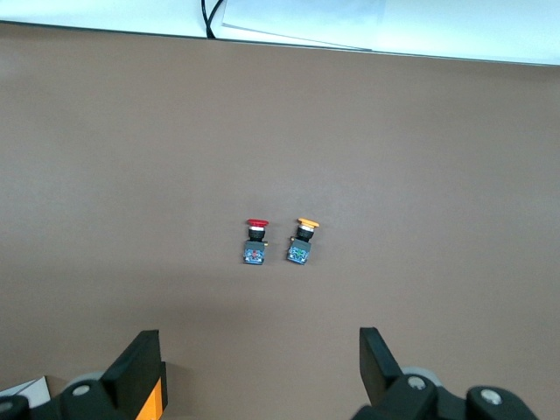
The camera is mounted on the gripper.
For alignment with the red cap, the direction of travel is left.
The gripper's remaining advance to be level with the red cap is 43.0 centimetres.
